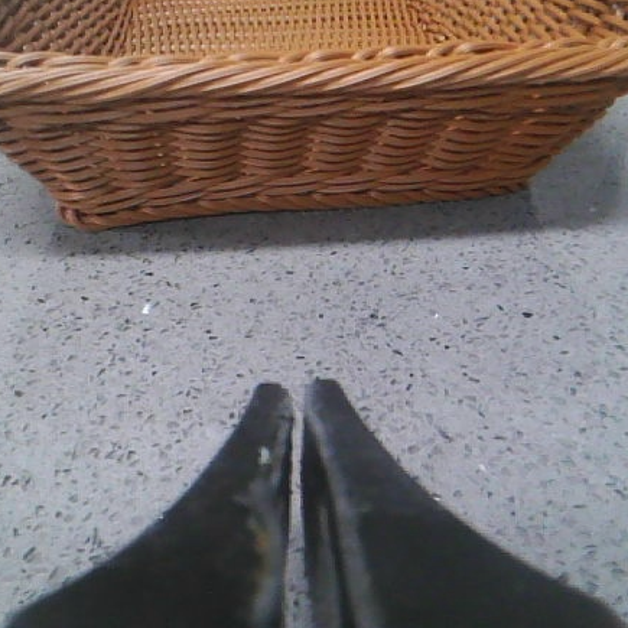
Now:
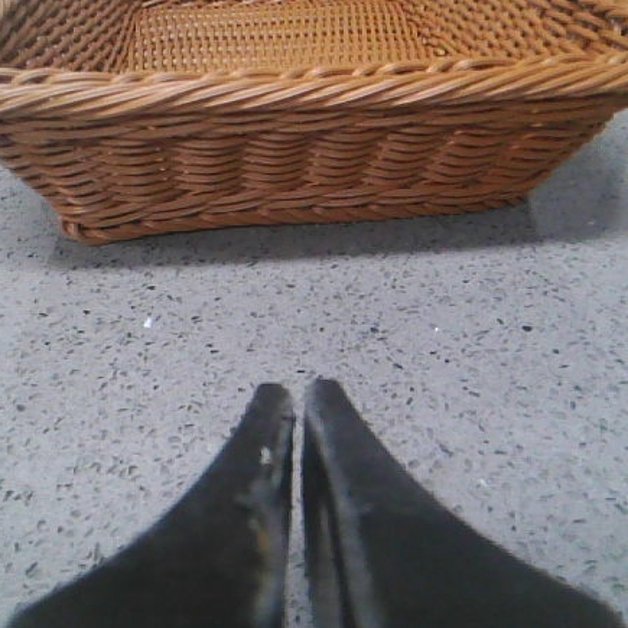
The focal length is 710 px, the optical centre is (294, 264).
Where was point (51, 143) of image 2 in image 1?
[47, 128]
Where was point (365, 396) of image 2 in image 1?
[365, 382]
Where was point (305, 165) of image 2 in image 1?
[304, 151]
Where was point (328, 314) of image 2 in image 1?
[327, 300]
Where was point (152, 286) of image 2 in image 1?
[150, 272]
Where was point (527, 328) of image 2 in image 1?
[527, 314]
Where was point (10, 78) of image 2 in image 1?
[6, 62]
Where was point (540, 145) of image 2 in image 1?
[541, 130]
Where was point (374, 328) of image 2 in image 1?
[374, 314]
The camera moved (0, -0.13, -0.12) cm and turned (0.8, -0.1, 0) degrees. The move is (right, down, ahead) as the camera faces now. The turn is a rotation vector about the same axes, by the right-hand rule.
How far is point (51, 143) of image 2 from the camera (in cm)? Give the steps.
Same point in image 1: (47, 128)
Lens distortion: small
Corrected for the turn = (47, 128) rotated by (-0.8, 0.1, 0) degrees = (49, 138)
Parallax in y = 138 - 143 = -5 px, too small to triangulate
Depth by eye ≈ 21.1 cm
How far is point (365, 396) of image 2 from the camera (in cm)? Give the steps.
Same point in image 1: (365, 382)
Lens distortion: small
Corrected for the turn = (365, 382) rotated by (-0.8, 0.1, 0) degrees = (366, 392)
Parallax in y = 392 - 396 = -4 px, too small to triangulate
Depth by eye ≈ 18.9 cm
